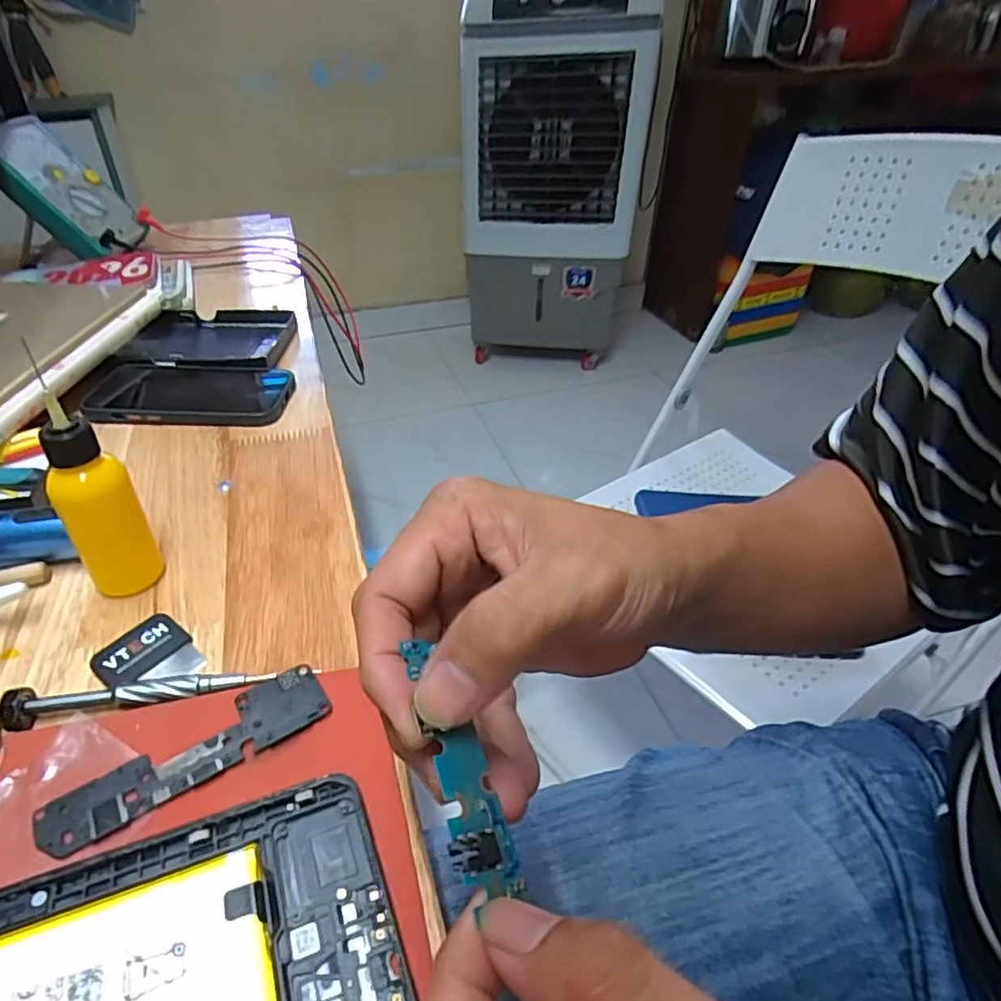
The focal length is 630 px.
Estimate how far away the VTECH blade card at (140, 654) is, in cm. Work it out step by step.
Opposite edges: (105, 687), (190, 634)
True size parallel to the image plane ≈ 4.6 cm
Size in pixels = √((190 − 105)² + (687 − 634)²) = 100 px
Distance = focal length × true size / size in pixels = 630 × 4.6 / 100 = 29.0 cm
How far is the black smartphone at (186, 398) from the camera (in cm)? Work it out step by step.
Opposite edges: (85, 394), (289, 400)
True size parallel to the image plane ≈ 15.5 cm
Size in pixels = √((289 − 85)² + (400 − 394)²) = 204 px
Distance = focal length × true size / size in pixels = 630 × 15.5 / 204 = 47.9 cm
